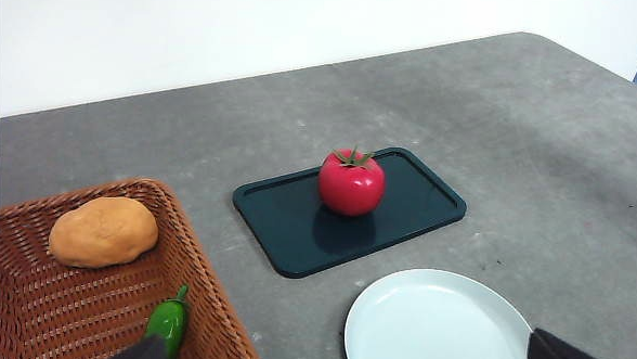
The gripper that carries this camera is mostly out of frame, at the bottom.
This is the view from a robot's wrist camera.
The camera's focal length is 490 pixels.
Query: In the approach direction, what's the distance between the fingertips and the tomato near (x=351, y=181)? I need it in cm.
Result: 43.3 centimetres.
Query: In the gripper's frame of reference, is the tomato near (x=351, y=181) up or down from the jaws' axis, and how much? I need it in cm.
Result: Down by 7.5 centimetres.
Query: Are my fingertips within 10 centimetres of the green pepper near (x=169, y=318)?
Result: No.
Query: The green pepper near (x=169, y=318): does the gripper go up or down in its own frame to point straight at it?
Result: Down.
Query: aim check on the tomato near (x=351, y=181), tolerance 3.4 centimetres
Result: No.
